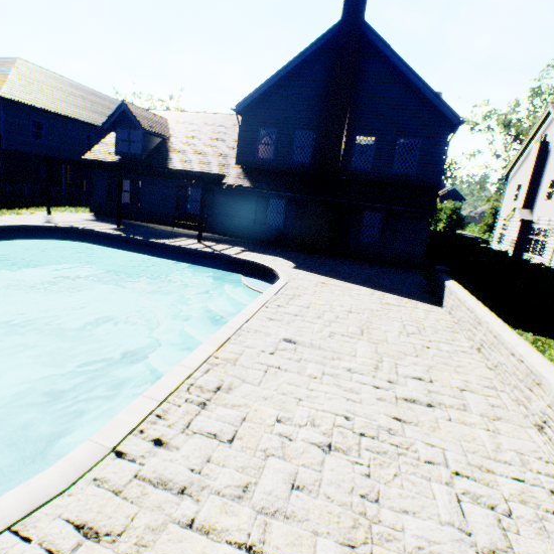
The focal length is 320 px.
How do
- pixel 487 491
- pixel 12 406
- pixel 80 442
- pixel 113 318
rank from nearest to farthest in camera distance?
pixel 487 491 → pixel 80 442 → pixel 12 406 → pixel 113 318

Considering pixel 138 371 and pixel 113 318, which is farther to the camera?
pixel 113 318

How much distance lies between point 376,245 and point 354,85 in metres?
7.84

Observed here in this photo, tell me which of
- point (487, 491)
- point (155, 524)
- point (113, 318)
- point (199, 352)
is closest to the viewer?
point (155, 524)

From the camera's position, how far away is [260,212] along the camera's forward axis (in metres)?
17.7

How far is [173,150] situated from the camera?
19.5m

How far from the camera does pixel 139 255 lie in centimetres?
1445

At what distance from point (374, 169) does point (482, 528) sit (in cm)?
1501

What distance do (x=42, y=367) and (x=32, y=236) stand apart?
28.7ft

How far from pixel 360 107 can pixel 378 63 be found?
6.50ft

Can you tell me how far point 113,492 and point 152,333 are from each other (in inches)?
324

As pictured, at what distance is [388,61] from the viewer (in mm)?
14627

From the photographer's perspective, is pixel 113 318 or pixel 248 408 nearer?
pixel 248 408

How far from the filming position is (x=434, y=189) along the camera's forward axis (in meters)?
15.1

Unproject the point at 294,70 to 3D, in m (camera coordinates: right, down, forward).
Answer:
(0.87, -10.43, 15.70)

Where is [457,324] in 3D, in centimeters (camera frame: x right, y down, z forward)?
(457, 119, 844)

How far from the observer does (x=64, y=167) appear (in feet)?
86.8

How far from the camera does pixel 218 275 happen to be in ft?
44.7

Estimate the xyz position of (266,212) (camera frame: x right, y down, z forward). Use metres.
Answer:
(-0.61, -3.62, 17.58)

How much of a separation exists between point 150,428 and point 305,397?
2071 mm

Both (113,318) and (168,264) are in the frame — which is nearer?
(113,318)

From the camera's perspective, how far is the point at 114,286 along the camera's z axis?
15.2m

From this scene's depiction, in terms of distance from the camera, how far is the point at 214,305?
11243 mm
